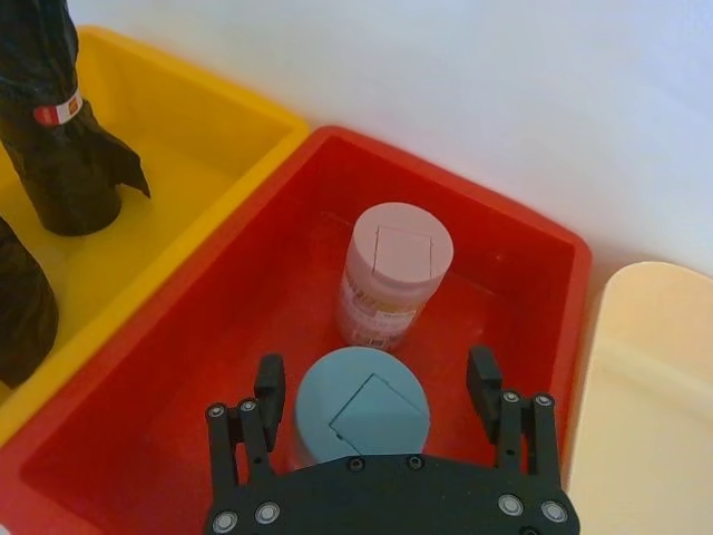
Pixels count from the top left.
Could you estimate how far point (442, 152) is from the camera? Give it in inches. 10.7 inches
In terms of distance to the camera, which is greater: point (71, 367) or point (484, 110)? Point (484, 110)
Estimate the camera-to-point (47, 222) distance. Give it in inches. 10.3 inches
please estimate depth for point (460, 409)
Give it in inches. 9.9 inches
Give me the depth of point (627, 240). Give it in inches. 10.1 inches
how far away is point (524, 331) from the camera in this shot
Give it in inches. 10.3 inches
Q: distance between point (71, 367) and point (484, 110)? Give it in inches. 9.1 inches
